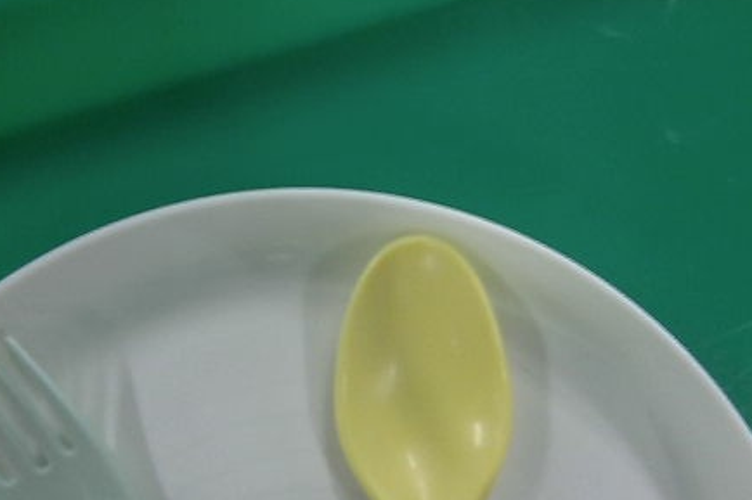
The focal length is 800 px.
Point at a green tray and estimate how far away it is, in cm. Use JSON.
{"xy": [659, 61], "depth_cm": 17.5}
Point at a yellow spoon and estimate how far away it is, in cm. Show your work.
Position in the image: (423, 386)
Edge pixels: (347, 457), (503, 457)
Apparent span = 503 - 347 = 156 px
Actual span ~ 2.9 cm
Distance from the camera = focal length * actual span / apparent span = 800 * 2.9 / 156 = 14.9 cm
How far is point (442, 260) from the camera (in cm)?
15.1
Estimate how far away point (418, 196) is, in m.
0.17
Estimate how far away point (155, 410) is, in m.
0.16
